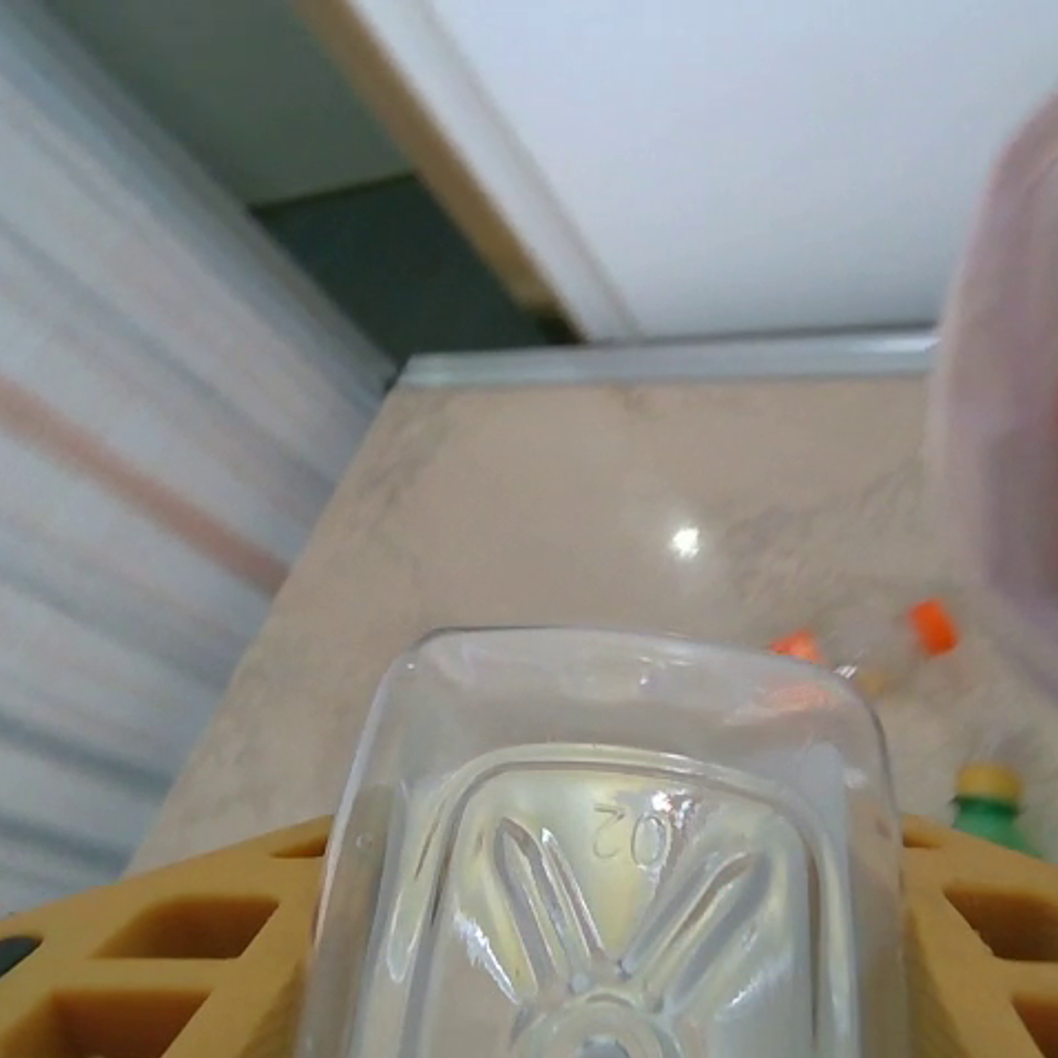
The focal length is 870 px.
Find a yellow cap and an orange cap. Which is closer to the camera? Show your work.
Yellow cap: pixel (981, 780), depth ~ 42.1 cm
Orange cap: pixel (937, 631), depth ~ 47.8 cm
Depths: 42.1 < 47.8
Answer: yellow cap
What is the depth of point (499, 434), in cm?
81.5
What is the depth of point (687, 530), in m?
0.647
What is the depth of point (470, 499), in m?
0.785
